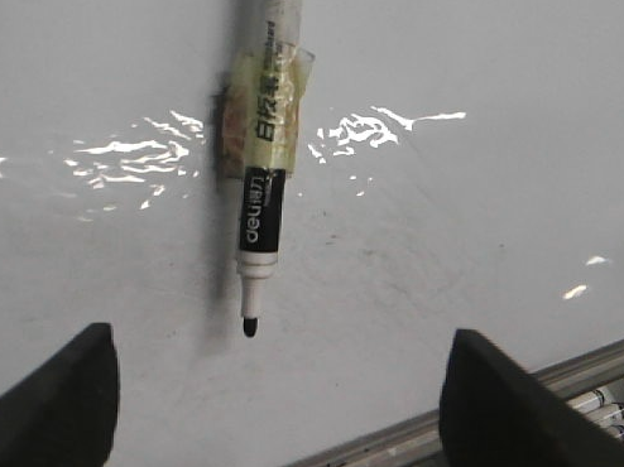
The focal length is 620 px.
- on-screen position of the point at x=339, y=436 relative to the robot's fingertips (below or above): below
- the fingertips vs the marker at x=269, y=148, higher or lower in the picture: lower
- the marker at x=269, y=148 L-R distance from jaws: 0.004 meters left
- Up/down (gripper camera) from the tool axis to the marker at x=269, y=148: up
